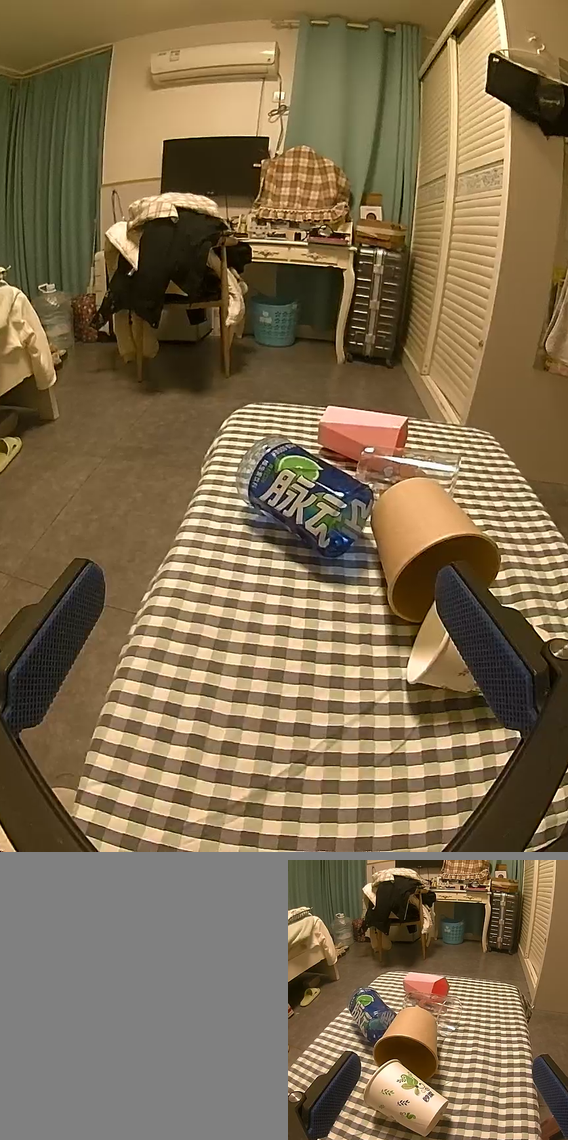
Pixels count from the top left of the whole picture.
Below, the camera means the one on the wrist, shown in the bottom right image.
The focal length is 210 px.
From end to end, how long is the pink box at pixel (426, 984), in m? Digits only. 0.106
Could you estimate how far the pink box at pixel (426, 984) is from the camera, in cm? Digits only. 42.8
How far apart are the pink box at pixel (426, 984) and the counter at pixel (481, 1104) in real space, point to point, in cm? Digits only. 26.6
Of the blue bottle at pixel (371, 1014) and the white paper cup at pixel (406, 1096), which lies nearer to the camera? white paper cup
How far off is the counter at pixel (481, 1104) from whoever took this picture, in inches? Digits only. 9.3
